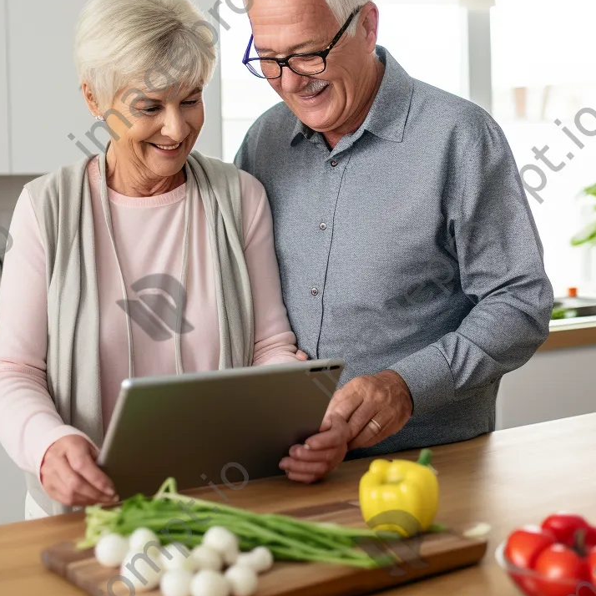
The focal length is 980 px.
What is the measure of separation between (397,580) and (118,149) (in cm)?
90

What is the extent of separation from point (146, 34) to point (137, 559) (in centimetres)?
86

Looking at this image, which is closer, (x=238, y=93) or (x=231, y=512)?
(x=231, y=512)

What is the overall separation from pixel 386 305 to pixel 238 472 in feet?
1.44

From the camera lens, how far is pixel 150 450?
4.45ft

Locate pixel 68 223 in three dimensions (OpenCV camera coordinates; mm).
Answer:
(-387, -126, 1635)

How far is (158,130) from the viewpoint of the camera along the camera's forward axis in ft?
5.39

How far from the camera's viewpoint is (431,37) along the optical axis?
437 centimetres

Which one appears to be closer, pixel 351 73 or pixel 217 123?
pixel 351 73

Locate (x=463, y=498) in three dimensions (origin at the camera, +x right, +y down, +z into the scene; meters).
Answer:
(0.25, 0.30, 1.49)

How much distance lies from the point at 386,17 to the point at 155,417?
334cm

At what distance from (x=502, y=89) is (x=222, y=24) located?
1.83 meters

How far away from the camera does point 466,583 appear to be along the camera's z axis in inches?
47.0

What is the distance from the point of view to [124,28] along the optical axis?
1.57m

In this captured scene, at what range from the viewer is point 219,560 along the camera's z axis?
3.62 ft

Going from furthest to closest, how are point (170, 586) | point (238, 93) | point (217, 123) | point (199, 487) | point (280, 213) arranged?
point (238, 93), point (217, 123), point (280, 213), point (199, 487), point (170, 586)

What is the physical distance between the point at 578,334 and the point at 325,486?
2040 mm

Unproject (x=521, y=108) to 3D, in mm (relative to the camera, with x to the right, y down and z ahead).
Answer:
(1045, -886, 4622)

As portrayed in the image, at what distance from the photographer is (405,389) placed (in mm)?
1642

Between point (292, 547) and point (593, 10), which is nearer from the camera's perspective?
point (292, 547)

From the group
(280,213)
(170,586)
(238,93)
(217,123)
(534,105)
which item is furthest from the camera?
(534,105)

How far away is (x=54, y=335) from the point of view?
5.28 ft

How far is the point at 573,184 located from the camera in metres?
4.86
